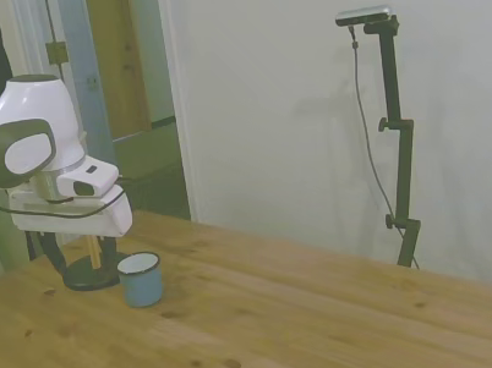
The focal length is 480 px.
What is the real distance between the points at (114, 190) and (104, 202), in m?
0.028
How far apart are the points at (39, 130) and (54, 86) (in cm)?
7.2
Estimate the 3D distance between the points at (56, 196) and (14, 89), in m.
0.165
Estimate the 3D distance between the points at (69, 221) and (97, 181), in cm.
10.2
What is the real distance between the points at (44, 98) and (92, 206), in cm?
17.8
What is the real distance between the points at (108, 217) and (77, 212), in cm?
5.2
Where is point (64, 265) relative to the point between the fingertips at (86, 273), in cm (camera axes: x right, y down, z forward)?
-3.9, -1.1, 0.7
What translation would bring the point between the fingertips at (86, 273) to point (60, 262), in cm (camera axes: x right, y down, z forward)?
-4.2, -2.0, -0.4
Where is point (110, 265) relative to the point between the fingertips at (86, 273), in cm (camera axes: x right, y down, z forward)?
4.6, -1.8, -2.4
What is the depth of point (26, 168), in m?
0.622
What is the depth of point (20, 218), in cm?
77.6
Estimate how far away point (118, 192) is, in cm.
72.9
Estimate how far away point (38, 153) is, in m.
0.632
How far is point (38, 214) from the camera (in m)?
0.762
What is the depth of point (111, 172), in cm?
72.5
